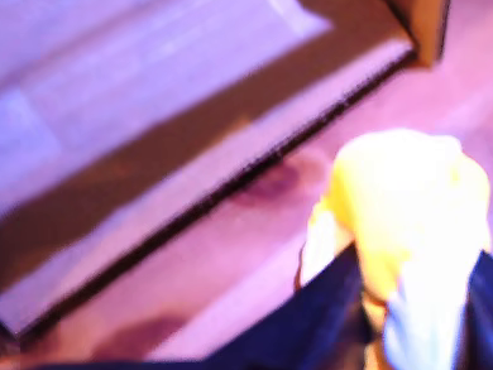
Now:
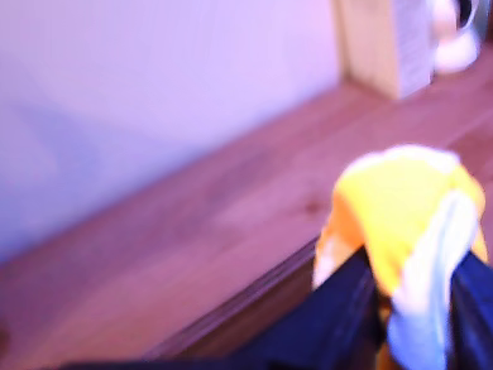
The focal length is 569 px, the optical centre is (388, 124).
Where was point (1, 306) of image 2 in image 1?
out of view
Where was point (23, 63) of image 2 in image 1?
out of view
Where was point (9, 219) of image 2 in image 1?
out of view
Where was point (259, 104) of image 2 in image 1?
out of view
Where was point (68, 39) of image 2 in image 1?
out of view
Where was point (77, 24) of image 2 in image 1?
out of view
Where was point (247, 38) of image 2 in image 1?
out of view
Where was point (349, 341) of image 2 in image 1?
on the gripper
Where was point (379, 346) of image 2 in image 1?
on the gripper
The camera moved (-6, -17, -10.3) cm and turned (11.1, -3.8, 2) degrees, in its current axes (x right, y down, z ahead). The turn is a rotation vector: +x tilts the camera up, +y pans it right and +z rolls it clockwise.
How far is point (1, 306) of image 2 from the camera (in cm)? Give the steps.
Same point in image 1: out of view, so can't triangulate
Depth by eye: about 38.3 cm
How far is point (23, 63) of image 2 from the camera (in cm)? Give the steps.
Same point in image 1: out of view, so can't triangulate
Depth by eye: about 44.0 cm
